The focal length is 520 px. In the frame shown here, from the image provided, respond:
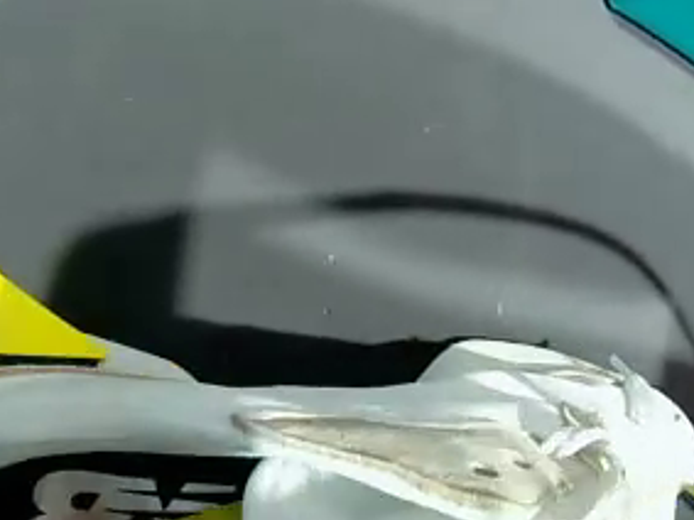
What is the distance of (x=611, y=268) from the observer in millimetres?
239

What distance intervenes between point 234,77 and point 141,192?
0.175 feet

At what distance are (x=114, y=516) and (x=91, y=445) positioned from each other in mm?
51

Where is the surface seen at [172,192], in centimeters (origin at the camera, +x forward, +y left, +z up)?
(17.0, 6.0, 2.3)

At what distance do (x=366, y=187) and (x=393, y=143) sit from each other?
0.02 metres

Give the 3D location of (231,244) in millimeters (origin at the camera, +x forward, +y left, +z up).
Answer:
(176, 40, 6)

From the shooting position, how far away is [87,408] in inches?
3.06

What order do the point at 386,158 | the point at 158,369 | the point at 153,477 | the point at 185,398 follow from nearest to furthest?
the point at 185,398
the point at 153,477
the point at 158,369
the point at 386,158

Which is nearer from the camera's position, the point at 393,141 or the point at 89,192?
the point at 89,192

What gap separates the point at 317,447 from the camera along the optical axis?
0.272 feet

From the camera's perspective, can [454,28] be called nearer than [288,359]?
No

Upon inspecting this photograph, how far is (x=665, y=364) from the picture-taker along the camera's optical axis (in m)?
0.25

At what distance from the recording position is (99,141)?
163 millimetres

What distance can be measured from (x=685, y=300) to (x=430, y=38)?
20.9 cm

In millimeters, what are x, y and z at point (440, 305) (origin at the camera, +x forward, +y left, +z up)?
(200, -36, -18)

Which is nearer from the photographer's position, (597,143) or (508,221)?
(508,221)

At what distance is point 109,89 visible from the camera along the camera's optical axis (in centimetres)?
16.5

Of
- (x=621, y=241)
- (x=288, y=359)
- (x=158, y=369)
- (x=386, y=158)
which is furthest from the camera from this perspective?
(x=621, y=241)

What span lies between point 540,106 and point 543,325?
0.11m

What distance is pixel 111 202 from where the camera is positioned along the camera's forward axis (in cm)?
16.2

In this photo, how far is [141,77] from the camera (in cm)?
17.0

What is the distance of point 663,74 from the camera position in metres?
0.28

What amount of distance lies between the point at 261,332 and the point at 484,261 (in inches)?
3.79
